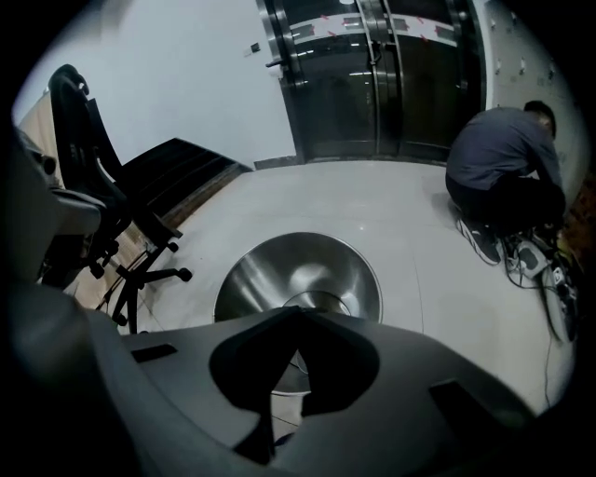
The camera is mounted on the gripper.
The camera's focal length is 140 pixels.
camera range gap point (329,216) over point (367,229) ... 12.3 centimetres
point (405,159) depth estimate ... 117.1 centimetres
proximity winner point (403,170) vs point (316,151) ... Point (403,170)
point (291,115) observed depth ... 112.8 centimetres
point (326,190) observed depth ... 97.3 centimetres
